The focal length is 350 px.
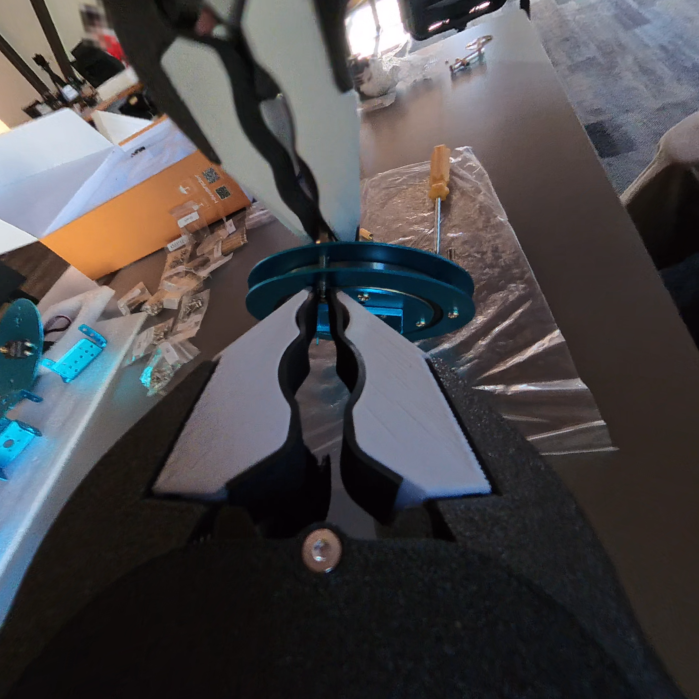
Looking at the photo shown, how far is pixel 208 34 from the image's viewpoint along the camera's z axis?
11.6 centimetres

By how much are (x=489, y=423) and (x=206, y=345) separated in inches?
11.32

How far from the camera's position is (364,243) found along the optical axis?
0.455 feet

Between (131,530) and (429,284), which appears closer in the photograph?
(131,530)

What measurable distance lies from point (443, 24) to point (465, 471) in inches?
96.28

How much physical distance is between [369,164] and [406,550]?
42.1 cm

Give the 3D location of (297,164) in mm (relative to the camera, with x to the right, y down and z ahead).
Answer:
(-21, -75, 133)

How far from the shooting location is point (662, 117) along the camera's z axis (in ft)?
4.25

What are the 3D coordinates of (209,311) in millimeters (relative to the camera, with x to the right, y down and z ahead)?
(-144, -41, 346)

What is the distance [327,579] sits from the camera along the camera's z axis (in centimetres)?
5.3

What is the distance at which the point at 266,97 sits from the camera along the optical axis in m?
0.14

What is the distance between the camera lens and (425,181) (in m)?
0.34

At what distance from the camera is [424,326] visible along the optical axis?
7.38 inches

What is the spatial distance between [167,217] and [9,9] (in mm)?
7214

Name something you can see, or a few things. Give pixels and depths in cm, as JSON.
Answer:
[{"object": "tabletop", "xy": [587, 268], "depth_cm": 22.4}, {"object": "blue double-disc assembly", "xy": [361, 281], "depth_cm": 14.5}, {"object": "plastic sheet", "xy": [510, 349], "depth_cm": 21.2}]

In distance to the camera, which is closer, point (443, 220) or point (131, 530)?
point (131, 530)

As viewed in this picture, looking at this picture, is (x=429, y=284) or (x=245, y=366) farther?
(x=429, y=284)

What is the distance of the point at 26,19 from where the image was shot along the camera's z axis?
417.2 centimetres
